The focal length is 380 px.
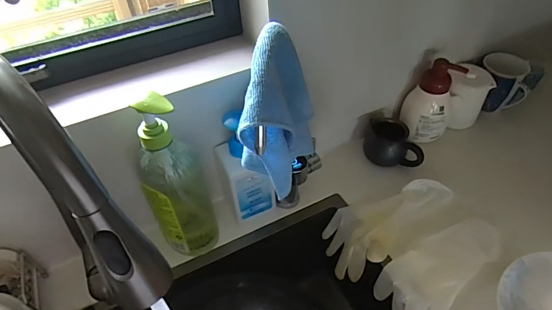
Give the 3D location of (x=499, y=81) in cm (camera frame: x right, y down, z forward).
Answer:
(42.9, -14.2, 72.6)

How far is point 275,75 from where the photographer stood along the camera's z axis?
1.127 feet

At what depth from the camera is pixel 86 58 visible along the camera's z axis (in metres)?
0.513

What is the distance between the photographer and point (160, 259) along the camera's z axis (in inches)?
12.49

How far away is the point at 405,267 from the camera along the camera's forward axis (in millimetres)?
532

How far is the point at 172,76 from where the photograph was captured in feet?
1.938

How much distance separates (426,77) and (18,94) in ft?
1.977

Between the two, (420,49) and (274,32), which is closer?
(274,32)

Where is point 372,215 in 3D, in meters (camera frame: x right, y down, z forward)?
(0.156, 0.097, 0.608)

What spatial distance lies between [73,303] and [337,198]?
1.419ft

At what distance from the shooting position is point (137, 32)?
0.519 m

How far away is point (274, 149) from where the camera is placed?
0.377 m

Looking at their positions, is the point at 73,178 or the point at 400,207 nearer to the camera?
the point at 73,178

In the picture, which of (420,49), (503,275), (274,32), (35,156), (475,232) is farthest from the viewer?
(420,49)

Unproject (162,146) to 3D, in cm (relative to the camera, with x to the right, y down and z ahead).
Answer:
(-13.6, -1.0, 45.3)

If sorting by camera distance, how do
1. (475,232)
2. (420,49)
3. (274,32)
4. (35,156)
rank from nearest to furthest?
(35,156), (274,32), (475,232), (420,49)

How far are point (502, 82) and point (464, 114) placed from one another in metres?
0.100

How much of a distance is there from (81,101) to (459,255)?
1.893ft

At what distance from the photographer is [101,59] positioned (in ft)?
1.725

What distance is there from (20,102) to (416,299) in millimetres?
502

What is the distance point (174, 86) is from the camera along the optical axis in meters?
0.598

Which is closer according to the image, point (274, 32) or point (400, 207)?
point (274, 32)
